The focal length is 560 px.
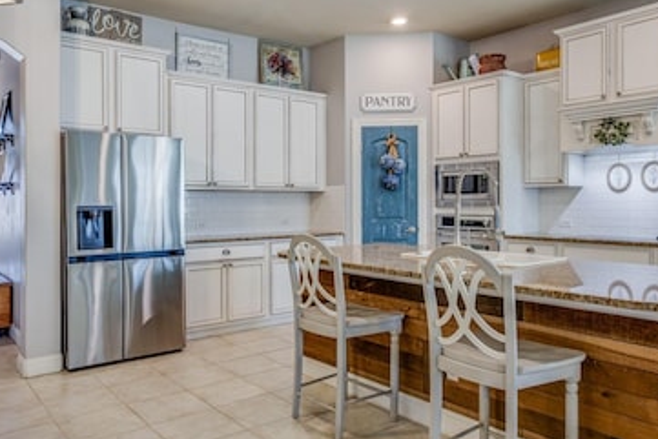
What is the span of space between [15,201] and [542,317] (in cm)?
386

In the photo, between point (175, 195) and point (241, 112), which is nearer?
point (175, 195)

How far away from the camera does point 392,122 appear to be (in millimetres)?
5640

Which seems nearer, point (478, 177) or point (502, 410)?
point (502, 410)

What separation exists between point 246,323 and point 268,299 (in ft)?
0.98

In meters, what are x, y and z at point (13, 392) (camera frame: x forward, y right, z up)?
(3.59, -2.02, -1.10)

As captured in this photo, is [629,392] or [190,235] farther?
[190,235]

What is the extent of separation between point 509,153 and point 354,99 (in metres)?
1.63

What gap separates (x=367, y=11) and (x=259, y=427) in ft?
11.8

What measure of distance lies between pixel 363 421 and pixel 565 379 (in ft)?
4.10

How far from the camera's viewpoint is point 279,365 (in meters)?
4.15

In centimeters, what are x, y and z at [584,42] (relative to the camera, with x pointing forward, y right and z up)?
(446, 202, 140)

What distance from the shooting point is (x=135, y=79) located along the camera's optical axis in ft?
14.9

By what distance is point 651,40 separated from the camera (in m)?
4.10

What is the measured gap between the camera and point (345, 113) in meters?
5.68

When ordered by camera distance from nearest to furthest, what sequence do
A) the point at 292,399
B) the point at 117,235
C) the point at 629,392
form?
the point at 629,392 < the point at 292,399 < the point at 117,235

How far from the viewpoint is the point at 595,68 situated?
173 inches

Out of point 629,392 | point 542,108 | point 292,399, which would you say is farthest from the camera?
point 542,108

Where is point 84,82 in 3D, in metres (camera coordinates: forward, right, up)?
(4.29, -1.88, 1.06)

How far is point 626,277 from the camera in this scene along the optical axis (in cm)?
239

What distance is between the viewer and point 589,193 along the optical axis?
4.92 metres

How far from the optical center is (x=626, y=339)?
2.19 meters

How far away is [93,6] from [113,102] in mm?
916
